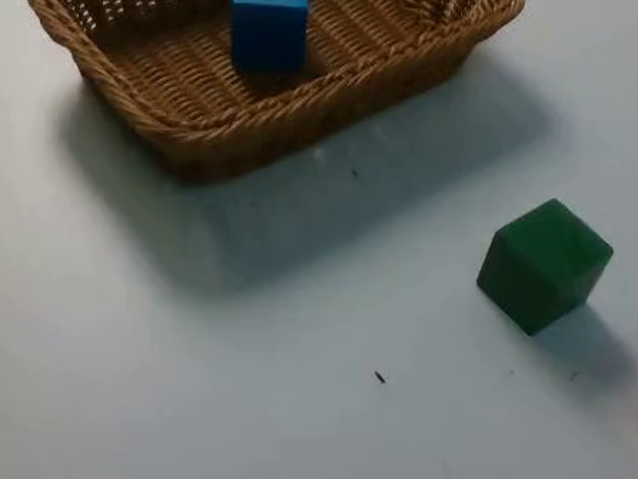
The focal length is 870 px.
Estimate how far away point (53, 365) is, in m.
0.471
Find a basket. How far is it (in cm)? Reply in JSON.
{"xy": [352, 70], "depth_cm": 53.5}
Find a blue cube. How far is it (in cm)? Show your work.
Position in the image: (268, 10)
Endpoints: (231, 15), (308, 15)
Size in the image = 308 - 231 = 77 px
Actual size ≈ 5.0 cm
Distance = focal length · actual size / size in the image = 870 · 5.0 / 77 = 56.5 cm
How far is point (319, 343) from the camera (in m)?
0.499
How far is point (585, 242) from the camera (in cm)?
49.8
